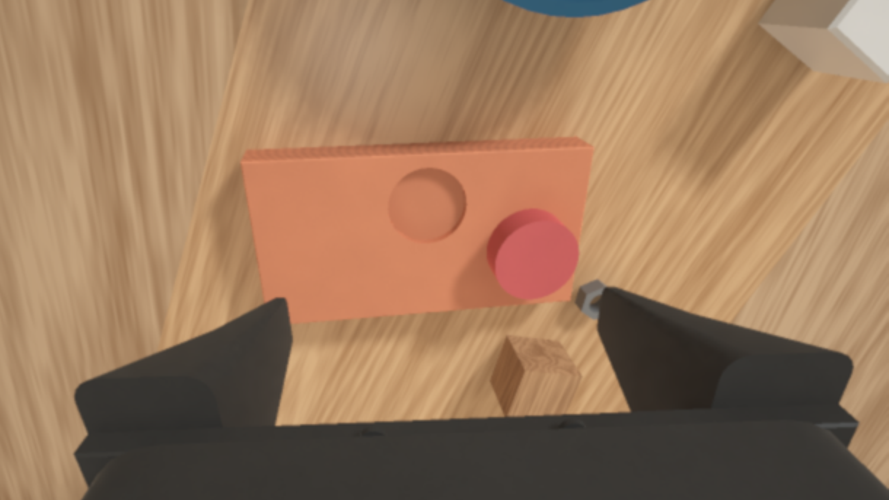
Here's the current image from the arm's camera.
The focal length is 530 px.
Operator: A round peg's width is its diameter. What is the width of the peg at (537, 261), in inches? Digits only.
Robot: 1.4
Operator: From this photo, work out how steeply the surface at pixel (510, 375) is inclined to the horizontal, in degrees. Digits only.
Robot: 90
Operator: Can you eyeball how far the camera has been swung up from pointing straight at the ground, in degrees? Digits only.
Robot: 27
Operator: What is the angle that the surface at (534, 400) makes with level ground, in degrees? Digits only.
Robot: 0
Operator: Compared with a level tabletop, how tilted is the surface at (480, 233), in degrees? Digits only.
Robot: 1
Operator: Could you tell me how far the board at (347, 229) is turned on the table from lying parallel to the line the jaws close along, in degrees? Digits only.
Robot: 1
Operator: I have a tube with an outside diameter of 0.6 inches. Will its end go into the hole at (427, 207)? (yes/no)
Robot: Yes
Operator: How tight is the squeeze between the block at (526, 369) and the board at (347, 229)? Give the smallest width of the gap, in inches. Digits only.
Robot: 1.1
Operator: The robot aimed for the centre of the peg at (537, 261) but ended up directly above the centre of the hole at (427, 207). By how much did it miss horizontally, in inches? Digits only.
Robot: 1.8
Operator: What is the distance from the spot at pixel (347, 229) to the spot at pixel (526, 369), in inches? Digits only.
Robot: 4.1
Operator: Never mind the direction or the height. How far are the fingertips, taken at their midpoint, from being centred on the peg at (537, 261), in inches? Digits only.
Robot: 2.0
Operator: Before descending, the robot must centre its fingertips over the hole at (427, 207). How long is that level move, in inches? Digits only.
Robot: 0.4
